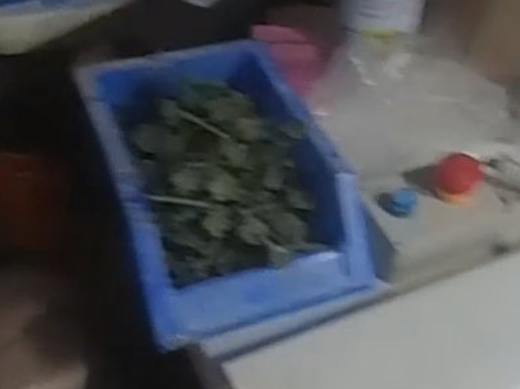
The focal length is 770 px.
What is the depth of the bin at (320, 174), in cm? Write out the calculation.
Edge pixels: (187, 49), (272, 319)
Actual size ≈ 16.5 cm
Size in the image = √((272 - 187)² + (319 - 49)²) = 283 px
Distance from the camera = focal length · actual size / size in the image = 770 · 16.5 / 283 = 44.9 cm
